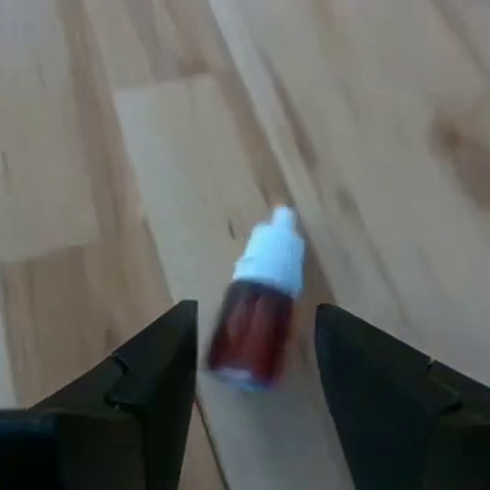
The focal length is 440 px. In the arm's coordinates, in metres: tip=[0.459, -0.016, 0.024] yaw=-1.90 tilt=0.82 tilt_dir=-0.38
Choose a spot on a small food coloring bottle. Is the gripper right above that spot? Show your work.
Small food coloring bottle: pixel (253, 320)
Where the gripper would land: (265, 326)
Gap right in the image: about -0.004 m
Gap up in the image: about 0.000 m
Image right, in the arm's axes = (cos(yaw), sin(yaw)) = (cos(-1.90), sin(-1.90)) = (-0.323, -0.946)
Image up, in the arm's axes = (-sin(yaw), cos(yaw)) = (0.946, -0.323)
Move = gap right * image right + gap up * image up = -0.004 * (-0.323, -0.946) + 0.000 * (0.946, -0.323) = (0.001, 0.004) m
Target = tip + move = (0.459, -0.016) + (0.001, 0.004) = (0.460, -0.012) m
Length of the move = sqrt(0.001^2 + 0.004^2) = 0.004 m
Lined up (within 0.02 m)? 0.004 < 0.02, so yes
